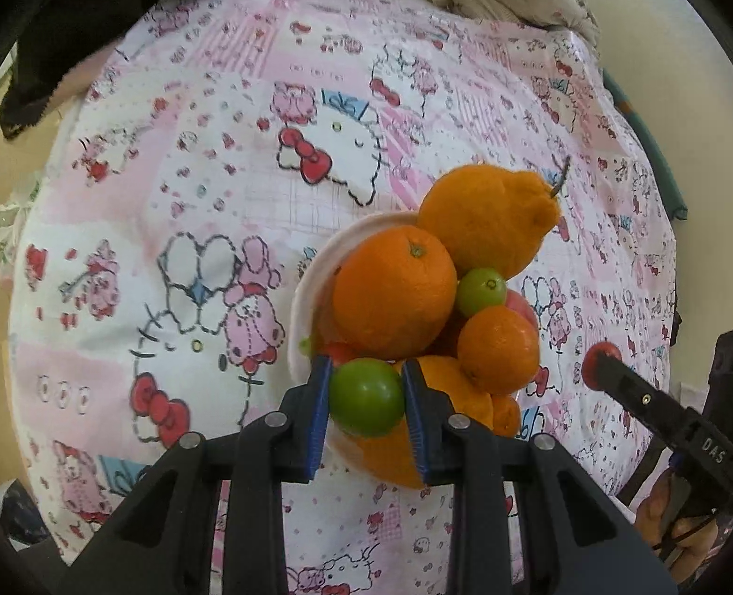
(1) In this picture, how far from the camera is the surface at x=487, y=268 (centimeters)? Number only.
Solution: 16.4
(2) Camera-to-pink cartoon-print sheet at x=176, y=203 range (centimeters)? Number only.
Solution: 15.5
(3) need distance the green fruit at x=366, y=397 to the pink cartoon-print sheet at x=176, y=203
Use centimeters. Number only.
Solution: 16.9
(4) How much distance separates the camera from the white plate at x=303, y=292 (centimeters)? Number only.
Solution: 16.5
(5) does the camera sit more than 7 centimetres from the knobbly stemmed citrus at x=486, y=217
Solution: yep
